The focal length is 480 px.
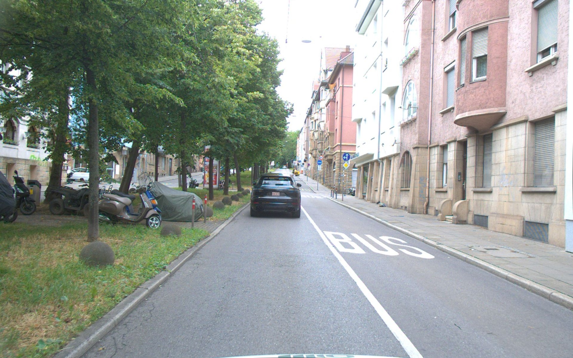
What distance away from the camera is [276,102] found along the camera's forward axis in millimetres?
30678

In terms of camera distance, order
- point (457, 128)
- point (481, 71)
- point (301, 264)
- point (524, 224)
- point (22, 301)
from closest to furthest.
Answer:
point (22, 301) → point (301, 264) → point (524, 224) → point (481, 71) → point (457, 128)

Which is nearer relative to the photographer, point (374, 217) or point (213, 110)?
point (213, 110)

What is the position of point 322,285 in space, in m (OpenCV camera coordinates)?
(0.44, 1.50, 6.93)

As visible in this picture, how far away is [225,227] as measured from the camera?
1480cm

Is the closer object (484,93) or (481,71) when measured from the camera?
(484,93)

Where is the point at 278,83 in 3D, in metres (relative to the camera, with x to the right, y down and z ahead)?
(-0.66, -4.78, 26.08)

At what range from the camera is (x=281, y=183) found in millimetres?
18015

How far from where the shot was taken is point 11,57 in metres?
10.0

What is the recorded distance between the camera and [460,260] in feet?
34.9

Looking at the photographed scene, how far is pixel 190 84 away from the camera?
15.4 metres

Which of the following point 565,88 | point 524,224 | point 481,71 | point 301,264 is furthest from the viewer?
point 481,71

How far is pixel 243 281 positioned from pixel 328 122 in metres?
56.4

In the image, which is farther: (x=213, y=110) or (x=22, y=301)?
(x=213, y=110)

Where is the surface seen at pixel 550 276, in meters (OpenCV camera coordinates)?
(4.46, 1.65, 8.30)

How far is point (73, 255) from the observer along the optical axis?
7476 mm

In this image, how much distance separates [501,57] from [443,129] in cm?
619

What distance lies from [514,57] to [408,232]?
634 cm

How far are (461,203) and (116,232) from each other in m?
12.8

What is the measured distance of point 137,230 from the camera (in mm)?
11313

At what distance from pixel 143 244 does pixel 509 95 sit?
1232 cm

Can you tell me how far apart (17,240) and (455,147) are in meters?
16.7

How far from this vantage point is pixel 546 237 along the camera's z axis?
13126 millimetres
